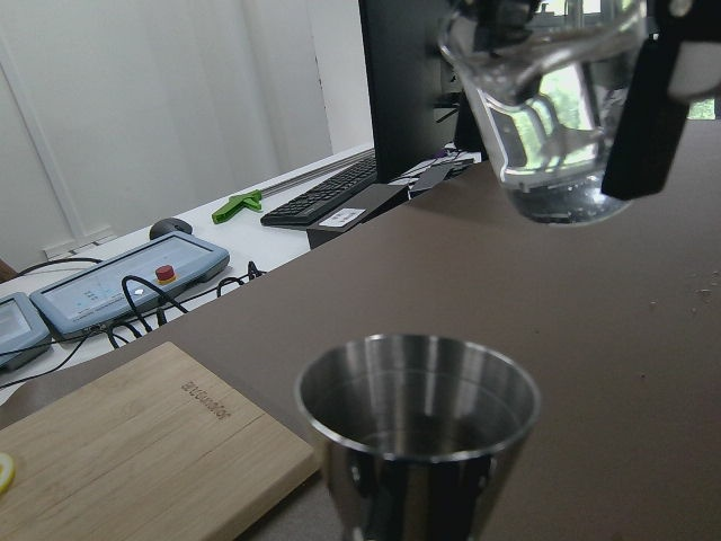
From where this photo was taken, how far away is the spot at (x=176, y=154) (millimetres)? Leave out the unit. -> 2540
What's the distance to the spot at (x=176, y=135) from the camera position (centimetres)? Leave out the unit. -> 251.9
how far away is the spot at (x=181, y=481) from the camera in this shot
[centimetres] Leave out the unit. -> 35.8
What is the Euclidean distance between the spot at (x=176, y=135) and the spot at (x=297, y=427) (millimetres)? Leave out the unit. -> 2399
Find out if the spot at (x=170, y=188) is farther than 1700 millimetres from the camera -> Yes.
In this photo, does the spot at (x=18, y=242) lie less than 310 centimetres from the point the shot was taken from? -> Yes.
